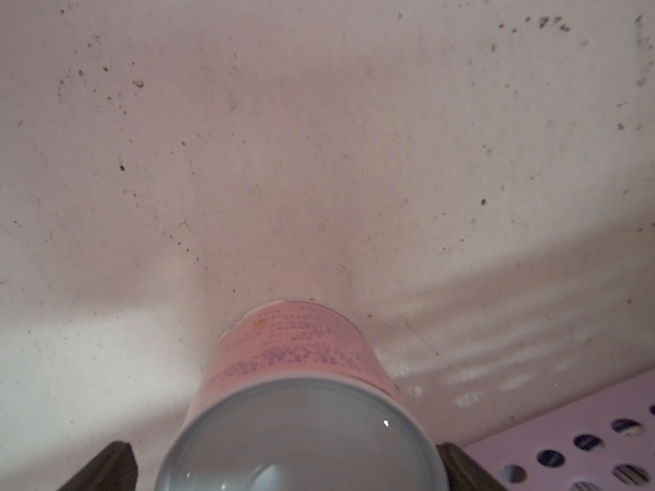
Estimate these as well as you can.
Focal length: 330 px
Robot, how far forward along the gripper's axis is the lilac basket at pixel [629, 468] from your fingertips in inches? About 0.3 inches
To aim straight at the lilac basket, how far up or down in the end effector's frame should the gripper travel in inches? 0.5 inches down
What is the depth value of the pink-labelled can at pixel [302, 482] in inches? About 3.3 inches
